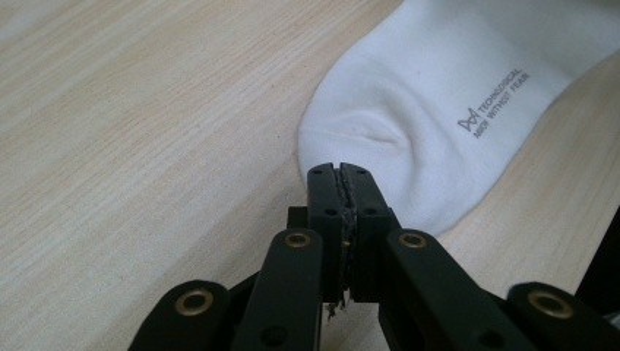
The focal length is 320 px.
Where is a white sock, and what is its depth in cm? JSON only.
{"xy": [432, 100], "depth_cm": 13.3}
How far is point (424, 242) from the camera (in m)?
0.065
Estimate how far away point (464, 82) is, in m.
0.138
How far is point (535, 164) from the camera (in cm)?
12.8
